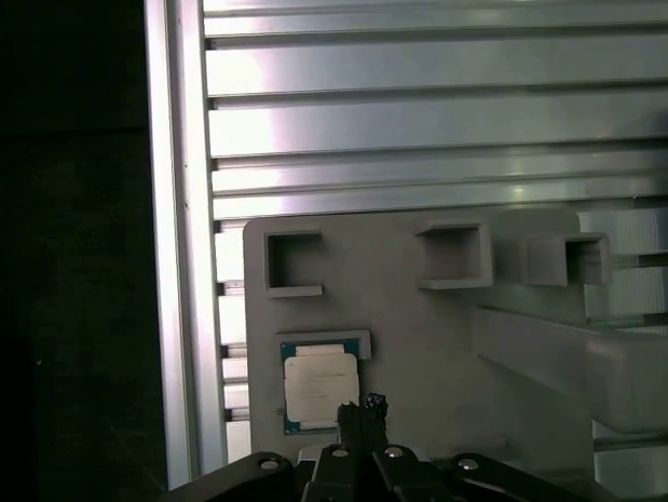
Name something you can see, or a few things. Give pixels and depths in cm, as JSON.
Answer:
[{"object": "cpu", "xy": [321, 384], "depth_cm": 25.1}, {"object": "fixture block", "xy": [420, 314], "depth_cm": 27.1}]

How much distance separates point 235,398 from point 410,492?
195 millimetres

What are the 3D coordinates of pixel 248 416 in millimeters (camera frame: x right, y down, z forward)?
(-54, 105, 271)

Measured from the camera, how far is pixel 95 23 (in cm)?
110.3

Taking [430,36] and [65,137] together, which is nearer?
[430,36]

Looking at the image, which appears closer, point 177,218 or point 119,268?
point 177,218

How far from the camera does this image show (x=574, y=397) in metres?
0.16

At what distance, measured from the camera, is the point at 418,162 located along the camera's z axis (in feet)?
0.93

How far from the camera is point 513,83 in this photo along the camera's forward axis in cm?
28.6

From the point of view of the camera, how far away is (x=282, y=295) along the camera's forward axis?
0.759ft

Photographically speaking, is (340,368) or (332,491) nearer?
(332,491)

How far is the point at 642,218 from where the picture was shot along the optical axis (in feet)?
0.94

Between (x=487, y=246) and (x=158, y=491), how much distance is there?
1.15 m

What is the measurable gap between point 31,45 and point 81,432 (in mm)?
999

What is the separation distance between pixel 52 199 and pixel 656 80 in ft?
4.05

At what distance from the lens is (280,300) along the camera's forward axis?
0.880 ft

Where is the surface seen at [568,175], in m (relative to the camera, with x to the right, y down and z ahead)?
(0.158, -0.051, 0.287)

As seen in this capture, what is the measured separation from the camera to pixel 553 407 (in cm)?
27.4
